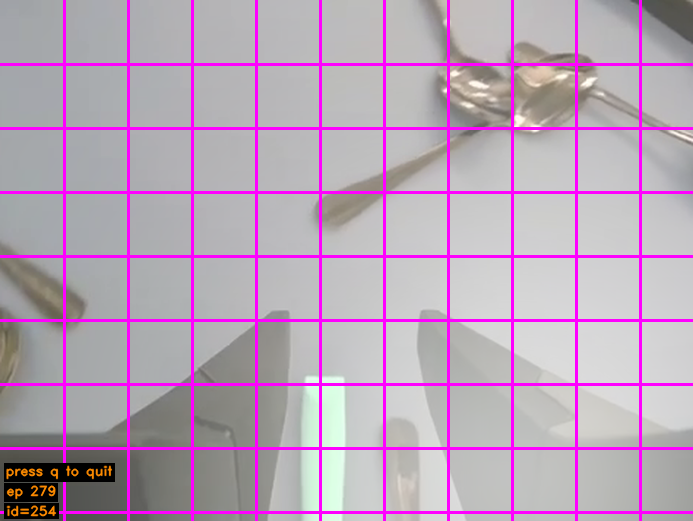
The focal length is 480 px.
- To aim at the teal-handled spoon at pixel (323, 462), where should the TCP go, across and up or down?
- 10 millimeters left / 102 millimeters down.
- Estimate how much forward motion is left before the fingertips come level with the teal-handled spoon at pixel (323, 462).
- Around 68 millimeters.
